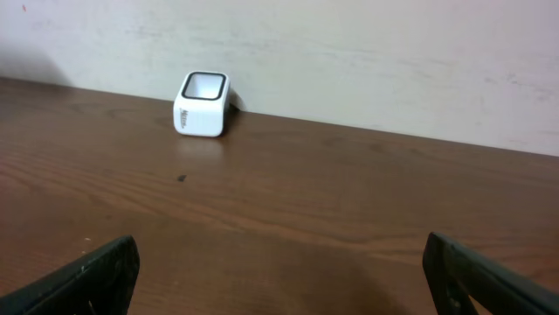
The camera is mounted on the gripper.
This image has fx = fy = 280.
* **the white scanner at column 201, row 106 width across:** 9 centimeters
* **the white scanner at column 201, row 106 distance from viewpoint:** 48 centimeters
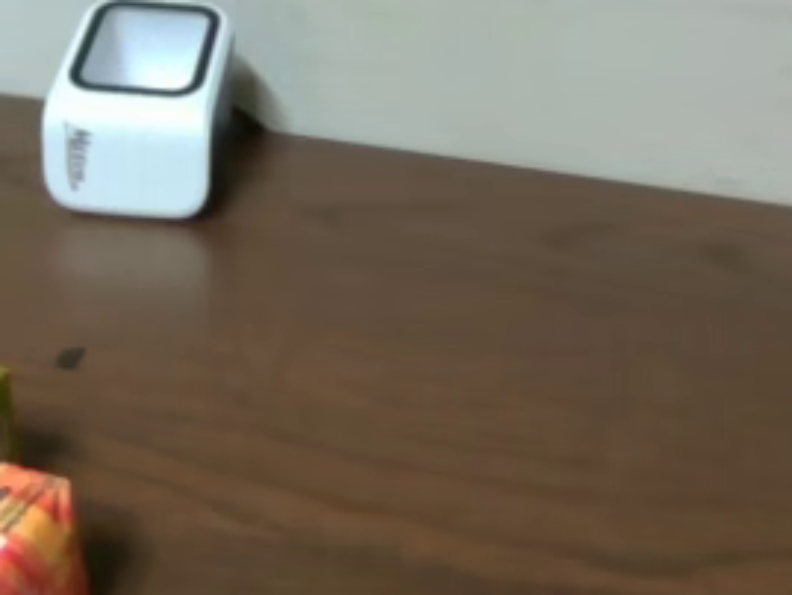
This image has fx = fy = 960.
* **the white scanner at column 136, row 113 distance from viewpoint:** 49 centimeters
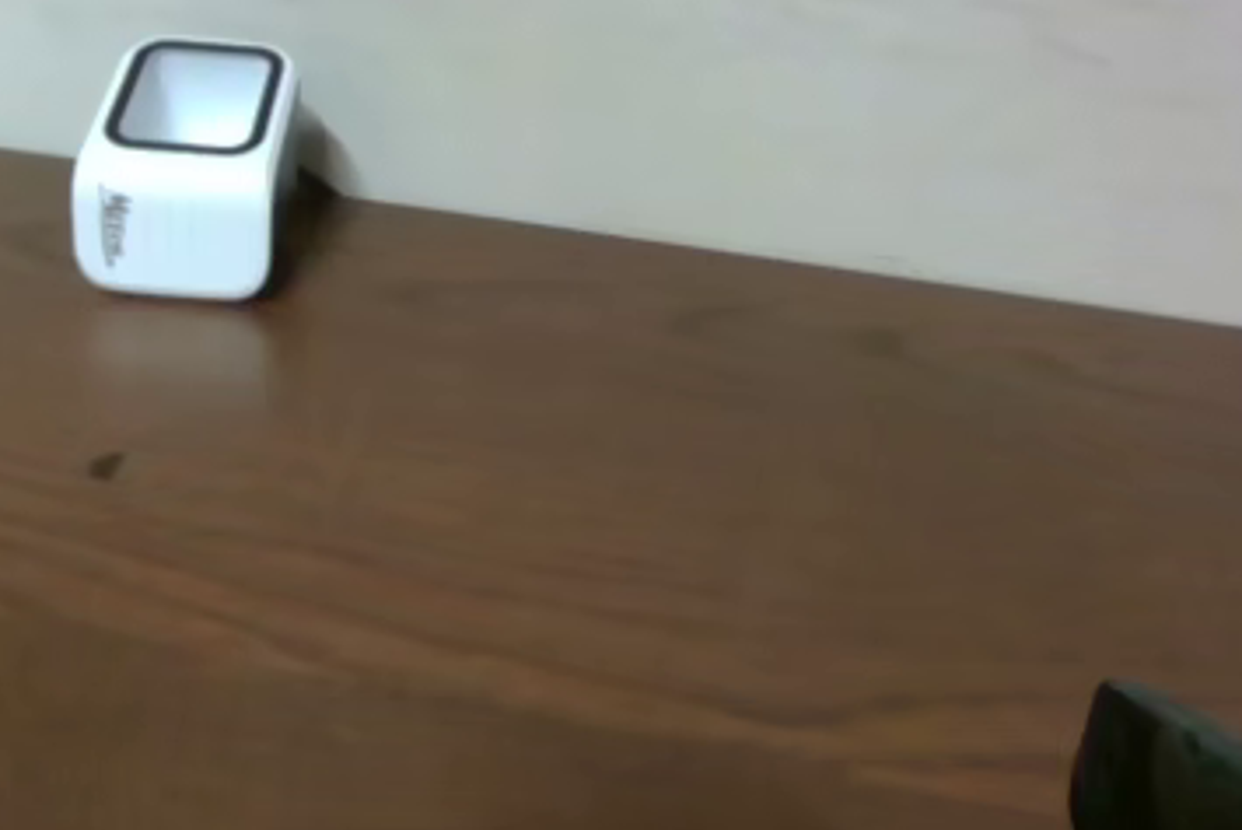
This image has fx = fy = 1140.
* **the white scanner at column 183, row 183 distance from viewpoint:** 48 centimeters
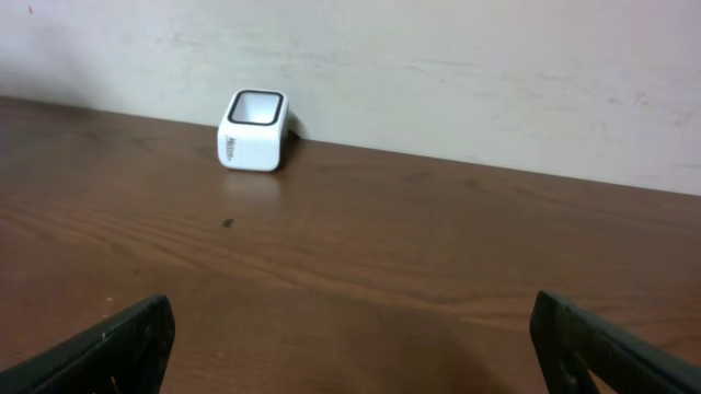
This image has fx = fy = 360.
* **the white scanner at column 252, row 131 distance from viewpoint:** 48 centimeters
